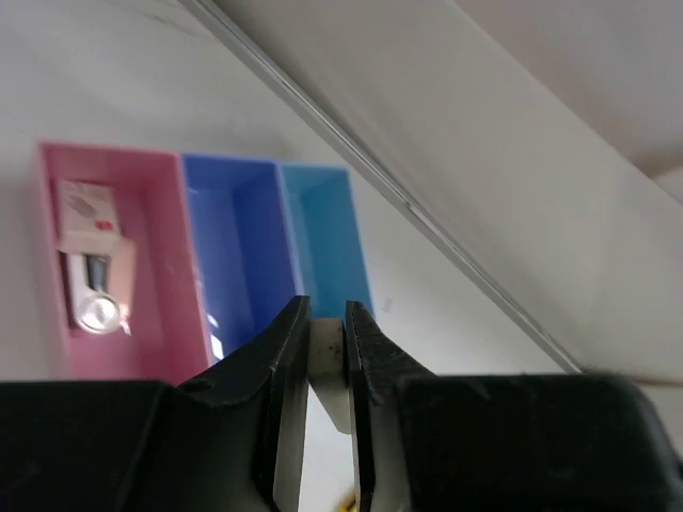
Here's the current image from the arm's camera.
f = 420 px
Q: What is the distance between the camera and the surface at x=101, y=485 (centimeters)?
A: 3.0cm
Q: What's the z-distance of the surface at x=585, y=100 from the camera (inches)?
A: 14.6in
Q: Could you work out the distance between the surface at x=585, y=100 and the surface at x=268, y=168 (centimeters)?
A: 29.0cm
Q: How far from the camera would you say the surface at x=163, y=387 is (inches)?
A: 1.4in
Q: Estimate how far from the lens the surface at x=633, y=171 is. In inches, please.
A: 16.3in
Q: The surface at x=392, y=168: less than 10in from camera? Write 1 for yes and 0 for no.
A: 0
